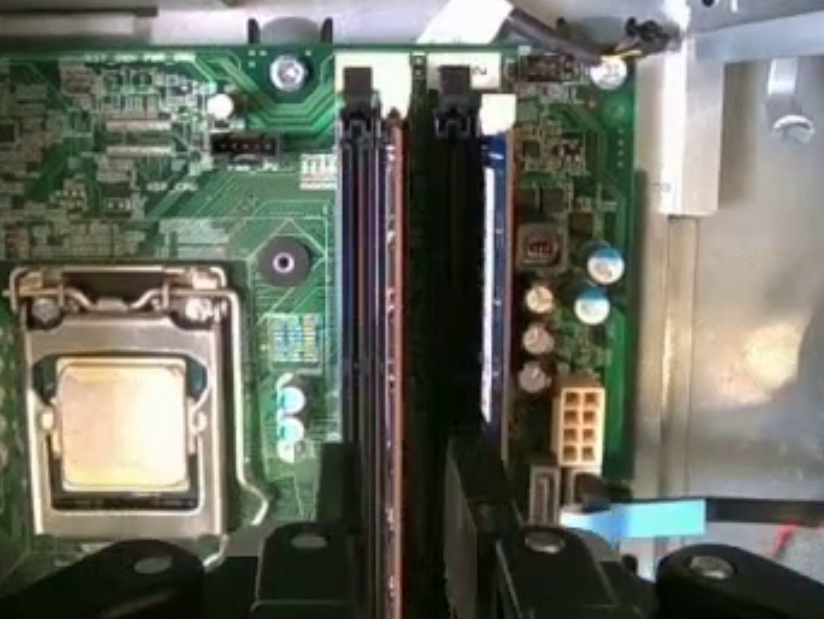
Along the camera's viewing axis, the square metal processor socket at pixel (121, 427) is 22.2 centimetres out.
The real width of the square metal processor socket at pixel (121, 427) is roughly 3.0 centimetres.
